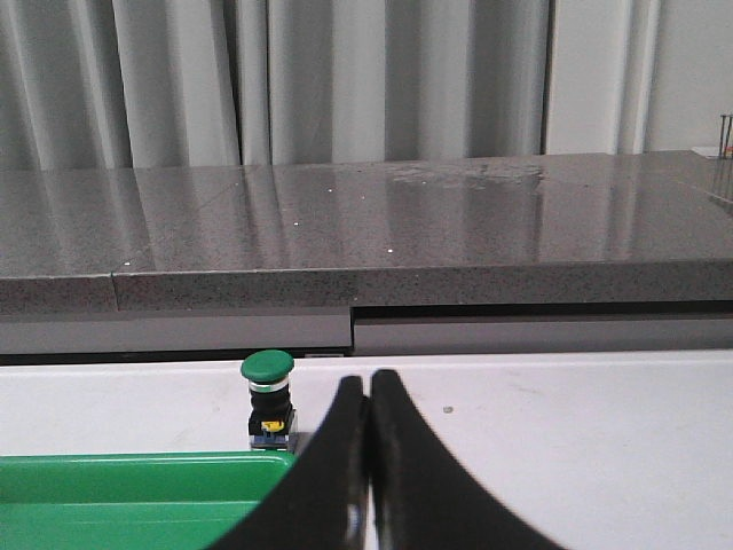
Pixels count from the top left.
Pixel x=574, y=42 is at a depth of 1.05 meters.
For pixel x=493, y=42 versus pixel x=234, y=376, closer to the camera is pixel x=234, y=376.
The distance between the lens and pixel x=44, y=426 is 0.48 meters.
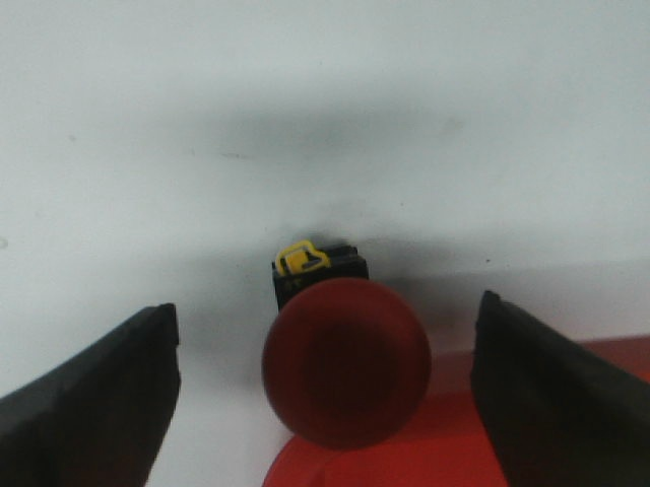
Pixel x=133, y=126 is at a depth of 0.18 meters.
For pixel x=392, y=300 versus pixel x=468, y=293, closer to the camera is pixel x=392, y=300.
The distance between the lens and pixel x=424, y=317 is 0.19 meters.
